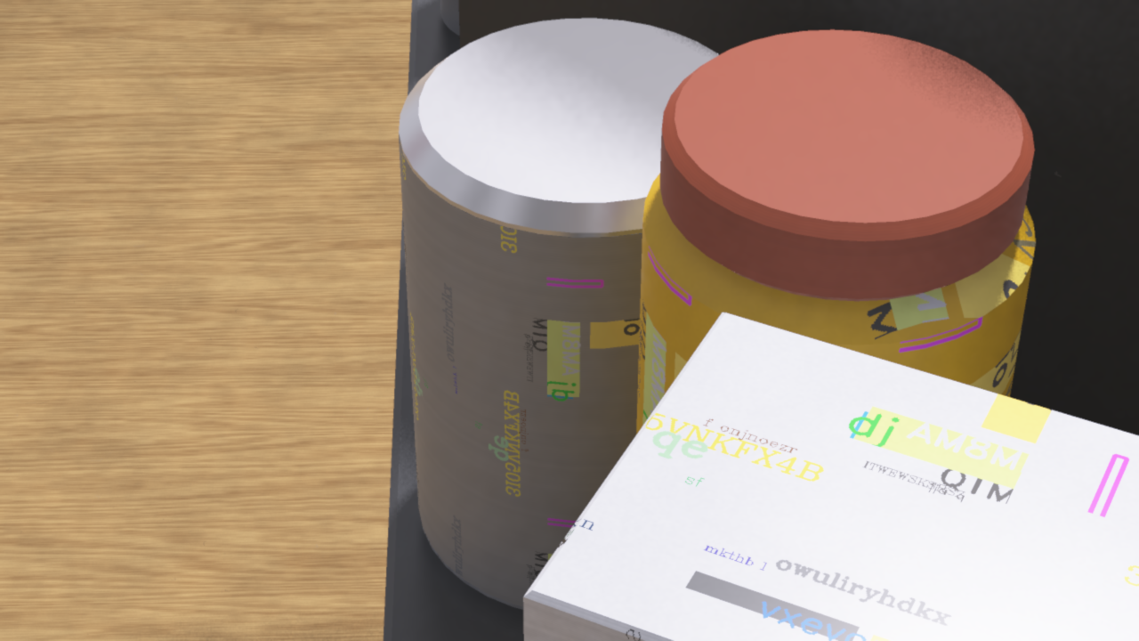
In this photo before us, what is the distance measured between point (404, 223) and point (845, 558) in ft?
0.64

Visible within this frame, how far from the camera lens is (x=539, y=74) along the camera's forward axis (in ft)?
1.45

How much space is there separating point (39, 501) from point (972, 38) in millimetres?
1374

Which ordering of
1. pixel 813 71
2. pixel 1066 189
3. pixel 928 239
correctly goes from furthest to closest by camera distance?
pixel 1066 189 > pixel 813 71 > pixel 928 239

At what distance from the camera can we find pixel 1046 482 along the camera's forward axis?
0.911 ft

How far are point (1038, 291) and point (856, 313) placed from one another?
0.12 m

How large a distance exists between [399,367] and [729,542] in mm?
282

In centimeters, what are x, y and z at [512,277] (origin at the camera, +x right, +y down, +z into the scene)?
(-1.1, -0.8, 41.8)

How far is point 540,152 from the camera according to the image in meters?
0.42

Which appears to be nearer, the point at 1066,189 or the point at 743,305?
the point at 743,305

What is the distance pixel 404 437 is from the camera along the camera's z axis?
522mm

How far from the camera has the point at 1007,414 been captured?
288mm

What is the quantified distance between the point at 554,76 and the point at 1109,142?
4.30 inches

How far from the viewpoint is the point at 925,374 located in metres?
0.29

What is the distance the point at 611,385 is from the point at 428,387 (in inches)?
1.76

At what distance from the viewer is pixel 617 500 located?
275 mm

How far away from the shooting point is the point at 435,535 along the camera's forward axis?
0.48 meters

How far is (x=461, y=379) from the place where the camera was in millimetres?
442

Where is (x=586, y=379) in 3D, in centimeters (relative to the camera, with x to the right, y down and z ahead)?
(0.3, 1.2, 43.0)

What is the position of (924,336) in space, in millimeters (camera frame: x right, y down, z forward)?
(55, 3, 343)

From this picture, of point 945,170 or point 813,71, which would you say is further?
point 813,71

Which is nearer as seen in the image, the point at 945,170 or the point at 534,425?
the point at 945,170

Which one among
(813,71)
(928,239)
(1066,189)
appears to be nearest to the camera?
(928,239)
